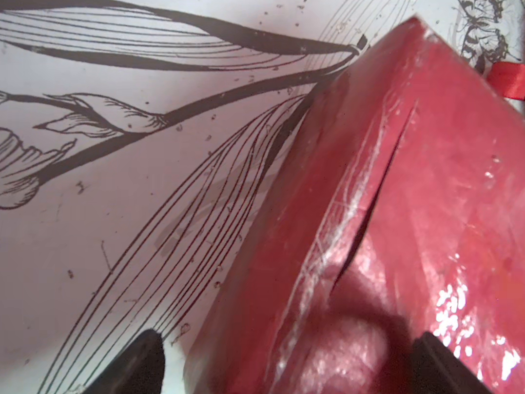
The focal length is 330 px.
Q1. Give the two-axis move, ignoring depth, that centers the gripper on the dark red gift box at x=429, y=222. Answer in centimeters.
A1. 4.1 cm right; 3.1 cm up

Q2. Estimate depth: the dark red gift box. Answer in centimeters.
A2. 9.5 cm

